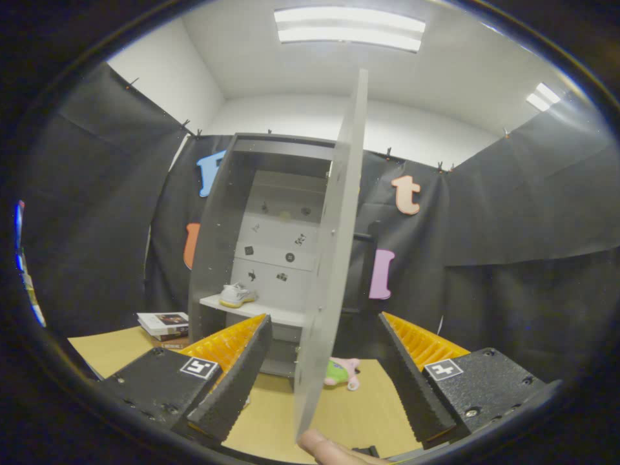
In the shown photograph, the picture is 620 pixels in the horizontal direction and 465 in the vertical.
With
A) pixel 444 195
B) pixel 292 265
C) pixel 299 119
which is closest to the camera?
pixel 292 265

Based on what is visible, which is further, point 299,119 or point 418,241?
point 299,119

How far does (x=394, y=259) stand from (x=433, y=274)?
25.8 centimetres

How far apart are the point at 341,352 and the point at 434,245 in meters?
0.898

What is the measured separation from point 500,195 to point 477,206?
175 mm

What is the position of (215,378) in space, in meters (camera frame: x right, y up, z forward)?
(-0.043, -0.072, 0.064)

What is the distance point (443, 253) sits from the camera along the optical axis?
41.60 inches

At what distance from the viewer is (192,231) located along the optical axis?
3.497 feet

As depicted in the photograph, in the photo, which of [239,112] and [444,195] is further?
[239,112]

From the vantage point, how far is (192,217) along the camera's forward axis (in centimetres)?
110.6

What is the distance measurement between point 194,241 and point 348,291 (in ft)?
2.946

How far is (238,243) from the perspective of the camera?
0.856 metres

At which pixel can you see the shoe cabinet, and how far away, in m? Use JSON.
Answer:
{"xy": [265, 246], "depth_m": 0.852}

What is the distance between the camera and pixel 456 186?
1057mm

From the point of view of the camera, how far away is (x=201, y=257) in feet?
1.905

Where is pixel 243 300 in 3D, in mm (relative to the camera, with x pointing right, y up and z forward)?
(-223, -253, 639)

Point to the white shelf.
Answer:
[255,309]

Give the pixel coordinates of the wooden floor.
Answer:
(348,413)

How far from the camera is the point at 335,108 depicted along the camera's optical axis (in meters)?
1.656

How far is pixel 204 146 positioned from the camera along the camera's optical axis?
4.072ft
